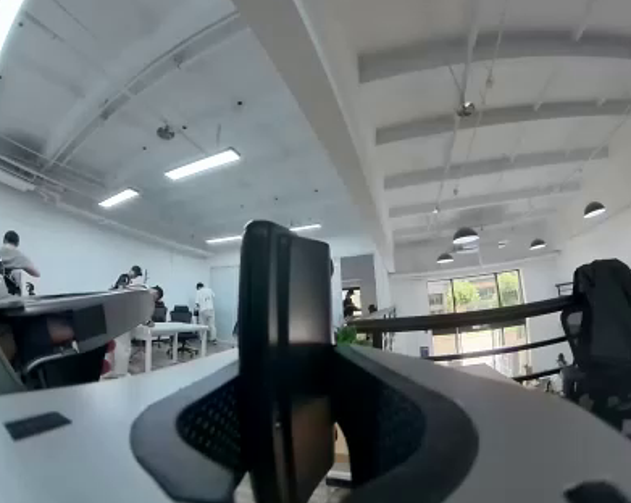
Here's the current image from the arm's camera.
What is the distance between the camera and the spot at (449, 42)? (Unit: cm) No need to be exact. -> The depth is 203 cm.
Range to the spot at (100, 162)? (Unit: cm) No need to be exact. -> It's about 368 cm away.
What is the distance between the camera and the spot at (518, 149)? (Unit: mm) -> 3986 mm, roughly.
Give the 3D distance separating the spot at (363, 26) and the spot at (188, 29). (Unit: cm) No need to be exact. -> It comes to 182 cm.
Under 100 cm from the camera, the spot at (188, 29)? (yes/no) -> No.
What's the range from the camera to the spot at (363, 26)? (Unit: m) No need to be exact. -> About 1.94 m from the camera.
